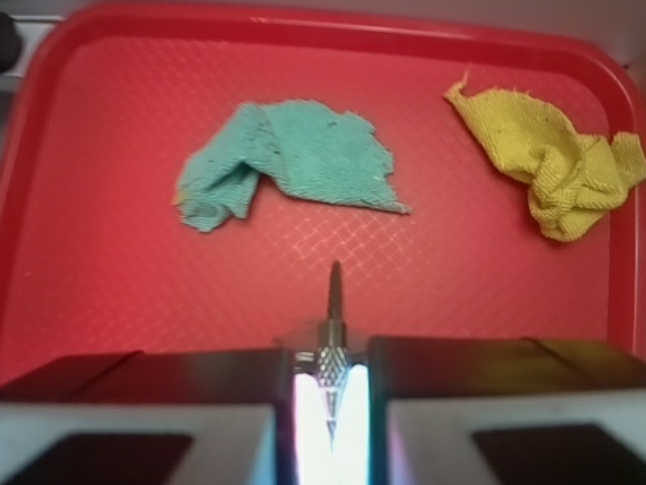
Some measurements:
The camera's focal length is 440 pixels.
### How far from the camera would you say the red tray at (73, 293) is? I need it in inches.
Looks like 10.7in.

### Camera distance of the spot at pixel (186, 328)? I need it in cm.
It's about 26.7cm away.

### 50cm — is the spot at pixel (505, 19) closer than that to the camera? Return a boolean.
true

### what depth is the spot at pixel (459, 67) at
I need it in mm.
Around 288mm.

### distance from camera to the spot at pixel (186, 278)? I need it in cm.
27.1cm, roughly.

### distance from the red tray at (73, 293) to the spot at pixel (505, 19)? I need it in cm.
Close to 33.1cm.

